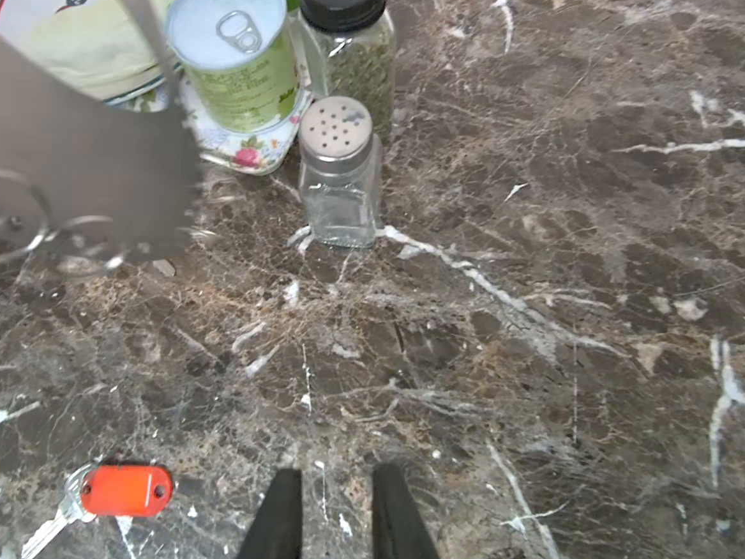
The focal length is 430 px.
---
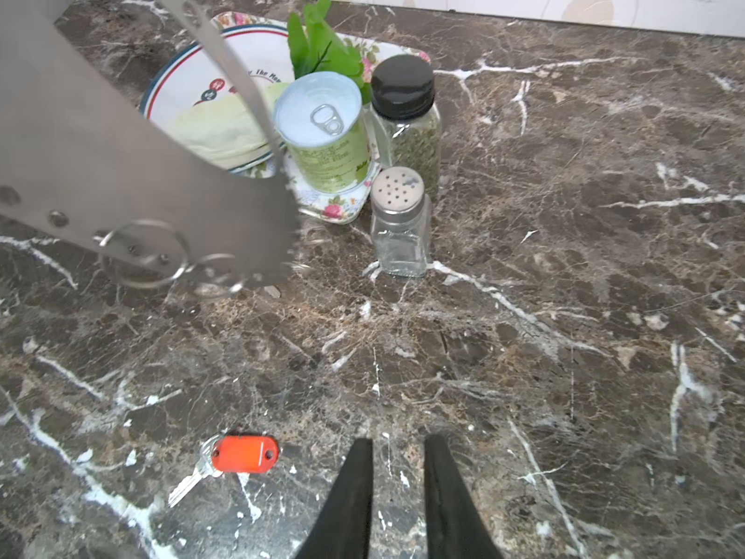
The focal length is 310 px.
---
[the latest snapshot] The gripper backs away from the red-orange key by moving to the right.
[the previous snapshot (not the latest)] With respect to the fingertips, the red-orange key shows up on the left side of the frame.
